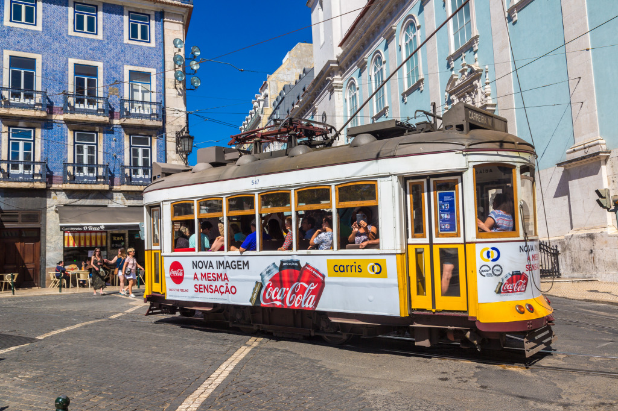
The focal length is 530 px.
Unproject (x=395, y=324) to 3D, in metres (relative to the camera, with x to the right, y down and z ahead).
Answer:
(1.18, 1.64, 7.23)

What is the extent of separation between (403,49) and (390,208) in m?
18.2

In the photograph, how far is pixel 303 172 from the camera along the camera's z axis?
8.35 metres

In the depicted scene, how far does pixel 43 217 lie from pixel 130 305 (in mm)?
11573

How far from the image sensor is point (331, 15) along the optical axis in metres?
32.7

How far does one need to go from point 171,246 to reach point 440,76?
48.2 ft

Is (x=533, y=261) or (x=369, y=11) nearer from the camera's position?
(x=533, y=261)

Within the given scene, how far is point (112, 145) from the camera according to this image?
25.5 meters

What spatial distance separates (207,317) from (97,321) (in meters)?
2.85

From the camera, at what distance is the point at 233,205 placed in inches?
372

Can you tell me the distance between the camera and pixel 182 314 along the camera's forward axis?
1150cm

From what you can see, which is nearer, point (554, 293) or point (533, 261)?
point (533, 261)

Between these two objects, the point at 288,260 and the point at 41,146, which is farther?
the point at 41,146

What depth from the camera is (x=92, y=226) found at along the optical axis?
2305 centimetres

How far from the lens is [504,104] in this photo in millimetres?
17938

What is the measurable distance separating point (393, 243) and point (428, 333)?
4.23 ft

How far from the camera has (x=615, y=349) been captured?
24.0ft

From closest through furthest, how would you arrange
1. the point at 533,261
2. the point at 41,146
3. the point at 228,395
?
the point at 228,395, the point at 533,261, the point at 41,146

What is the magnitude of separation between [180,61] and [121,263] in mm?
12043

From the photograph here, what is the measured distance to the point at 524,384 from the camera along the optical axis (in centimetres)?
579

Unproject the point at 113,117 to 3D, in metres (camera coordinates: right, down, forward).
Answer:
(-9.53, -4.30, 25.64)

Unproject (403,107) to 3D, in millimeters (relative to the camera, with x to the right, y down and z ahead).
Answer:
(4379, -4546, 24422)

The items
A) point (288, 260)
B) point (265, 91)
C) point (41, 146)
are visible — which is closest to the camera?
point (288, 260)
